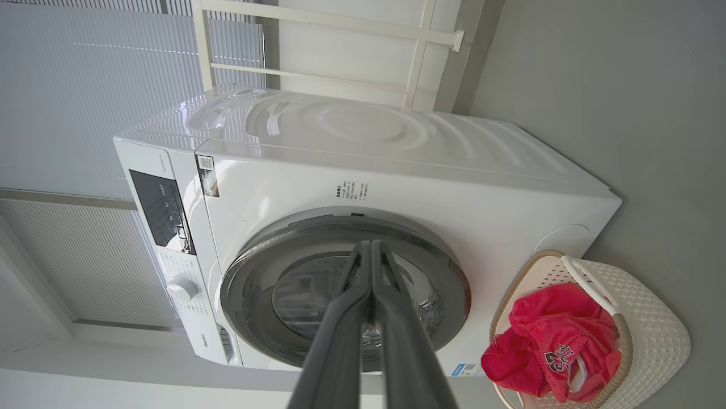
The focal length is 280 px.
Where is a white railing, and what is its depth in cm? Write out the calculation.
Pixel: (420, 33)
Edge pixels: (199, 53), (423, 53)
Apparent span = 423 - 199 = 224 px
True span: about 86.3 cm
Depth = focal length * true span / apparent span = 280 * 86.3 / 224 = 107.9 cm
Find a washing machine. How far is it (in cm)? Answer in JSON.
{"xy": [278, 175], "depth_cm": 40.7}
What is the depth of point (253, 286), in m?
0.491
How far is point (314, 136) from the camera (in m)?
0.470
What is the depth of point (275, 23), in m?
1.072
